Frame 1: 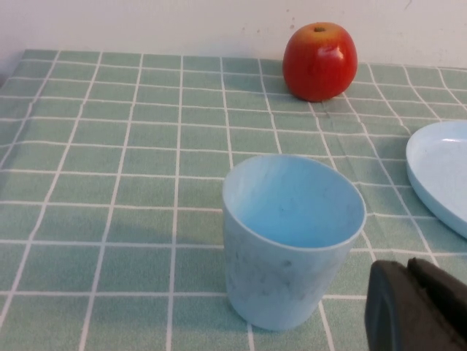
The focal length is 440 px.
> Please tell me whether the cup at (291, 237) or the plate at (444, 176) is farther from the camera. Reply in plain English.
The plate is the farther one.
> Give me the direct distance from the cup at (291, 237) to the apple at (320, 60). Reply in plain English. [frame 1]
Roughly 23.9 cm in a straight line.
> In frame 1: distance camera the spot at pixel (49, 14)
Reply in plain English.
I'd say 50.9 cm.
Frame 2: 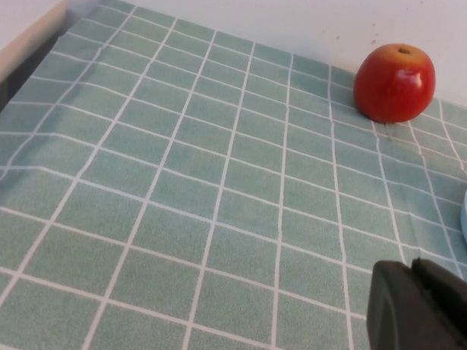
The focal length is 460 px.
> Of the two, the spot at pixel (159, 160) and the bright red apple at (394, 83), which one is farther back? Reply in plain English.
The bright red apple at (394, 83) lies farther out.
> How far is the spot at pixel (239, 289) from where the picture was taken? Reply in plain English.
Close to 27.5 cm.
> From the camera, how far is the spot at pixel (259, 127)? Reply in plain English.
The spot at pixel (259, 127) sits about 41.9 cm away.
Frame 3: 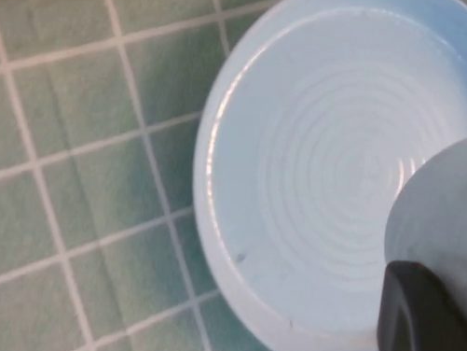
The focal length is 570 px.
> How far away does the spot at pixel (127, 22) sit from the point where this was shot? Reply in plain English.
26.3 cm.
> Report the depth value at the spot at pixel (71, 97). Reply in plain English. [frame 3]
Approximately 25.3 cm.
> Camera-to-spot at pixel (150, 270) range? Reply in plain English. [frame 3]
Depth: 26.2 cm.
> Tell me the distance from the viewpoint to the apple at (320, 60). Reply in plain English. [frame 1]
The camera is 45.6 cm from the apple at (320, 60).
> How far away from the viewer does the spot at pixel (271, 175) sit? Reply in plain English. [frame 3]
I'd say 28.1 cm.
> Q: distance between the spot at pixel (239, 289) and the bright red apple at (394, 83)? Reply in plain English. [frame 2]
Somewhere around 28.7 cm.
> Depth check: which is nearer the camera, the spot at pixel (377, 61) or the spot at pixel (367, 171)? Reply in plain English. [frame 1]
The spot at pixel (367, 171), it seems.
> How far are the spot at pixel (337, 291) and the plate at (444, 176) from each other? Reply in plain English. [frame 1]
About 17.9 cm.
